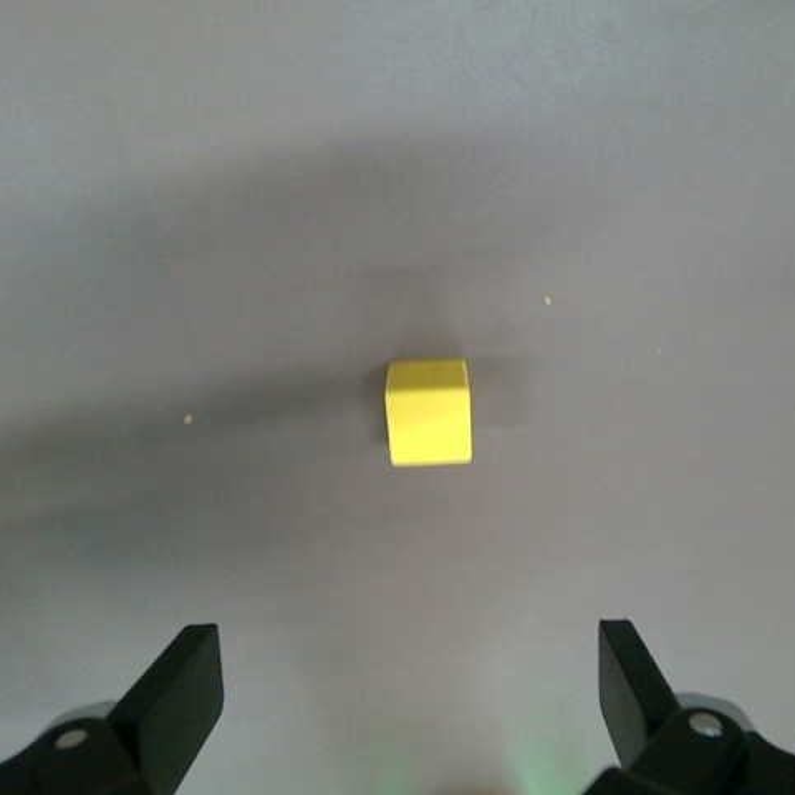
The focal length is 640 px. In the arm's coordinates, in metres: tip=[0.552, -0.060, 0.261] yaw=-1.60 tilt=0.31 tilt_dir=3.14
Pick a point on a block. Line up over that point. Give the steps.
Block: pixel (428, 390)
Spot straight below the gripper: (427, 322)
Gap right in the image ≈ 0.001 m
Gap up in the image ≈ -0.027 m
Image right, in the arm's axes = (cos(yaw), sin(yaw)) = (cos(-1.60), sin(-1.60)) = (-0.029, -1.000)
Image up, in the arm's axes = (-sin(yaw), cos(yaw)) = (1.000, -0.029)
Move = gap right × image right + gap up × image up = 0.001 × (-0.029, -1.000) + (-0.027) × (1.000, -0.029) = (-0.027, 0.000) m
Target = tip + move = (0.552, -0.060) + (-0.027, 0.000) = (0.525, -0.060) m
Distance to move = √((-0.027)² + 0.000²) = 0.027 m
Lined up before moving (within 0.02 m)? 0.027 ≥ 0.02, so no
